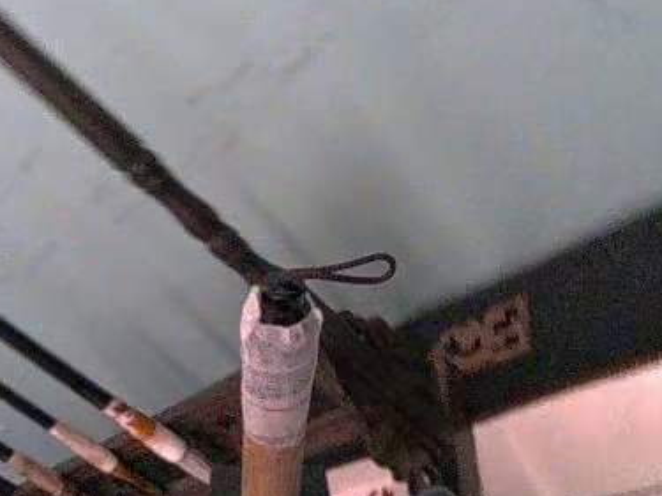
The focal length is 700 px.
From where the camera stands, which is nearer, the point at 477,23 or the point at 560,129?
the point at 477,23

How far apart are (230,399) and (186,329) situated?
0.168m

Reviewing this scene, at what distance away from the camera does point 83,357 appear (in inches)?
19.51

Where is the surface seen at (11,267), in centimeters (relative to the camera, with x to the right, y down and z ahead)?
(-21.2, 1.3, 43.8)

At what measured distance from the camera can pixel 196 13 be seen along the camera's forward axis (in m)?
0.315

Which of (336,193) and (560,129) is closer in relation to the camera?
(560,129)

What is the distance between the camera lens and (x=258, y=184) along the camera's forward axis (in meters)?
0.378

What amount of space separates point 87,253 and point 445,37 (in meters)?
0.249

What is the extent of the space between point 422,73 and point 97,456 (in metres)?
0.239

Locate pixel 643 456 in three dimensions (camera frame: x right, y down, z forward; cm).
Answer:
(11.7, 7.9, 27.8)

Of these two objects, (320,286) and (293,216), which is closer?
(293,216)

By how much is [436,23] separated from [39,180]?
9.20 inches

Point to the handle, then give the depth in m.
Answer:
(269, 443), 0.142 m

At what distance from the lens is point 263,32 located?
0.320 metres

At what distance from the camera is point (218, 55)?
0.329m

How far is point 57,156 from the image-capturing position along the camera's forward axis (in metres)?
0.374

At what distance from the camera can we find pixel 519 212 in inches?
14.87

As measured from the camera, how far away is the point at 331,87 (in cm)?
33.6
